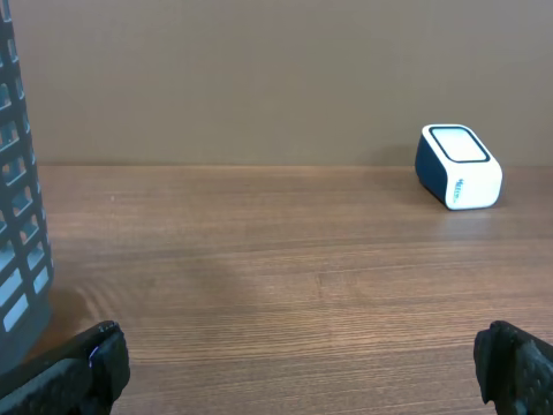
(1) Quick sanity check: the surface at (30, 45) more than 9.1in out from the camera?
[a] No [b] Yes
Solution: b
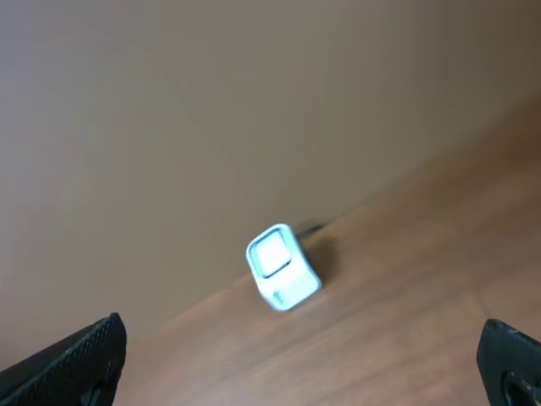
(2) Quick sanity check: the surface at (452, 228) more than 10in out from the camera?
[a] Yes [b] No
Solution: a
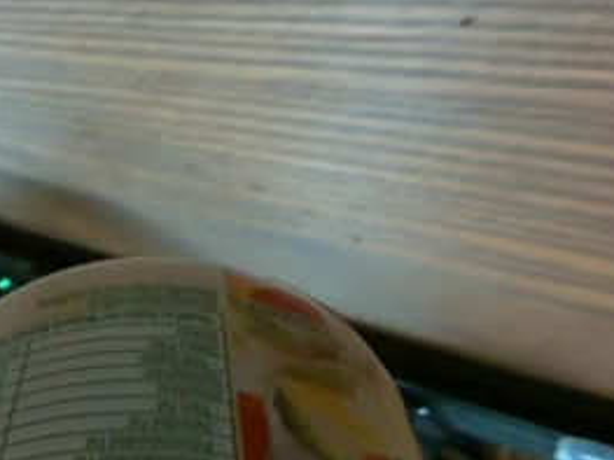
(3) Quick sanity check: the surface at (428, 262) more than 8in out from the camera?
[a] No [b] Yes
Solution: b
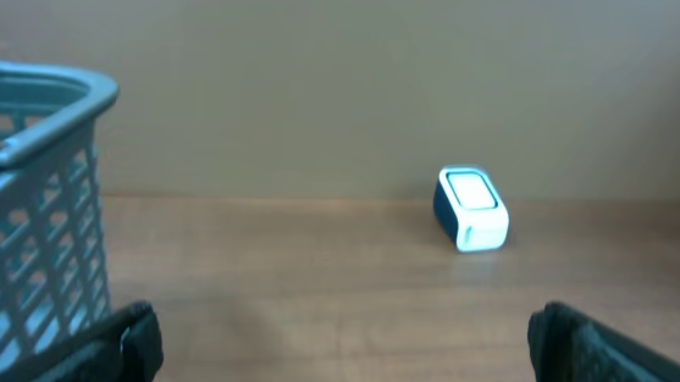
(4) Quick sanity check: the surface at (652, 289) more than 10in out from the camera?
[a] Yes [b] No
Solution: a
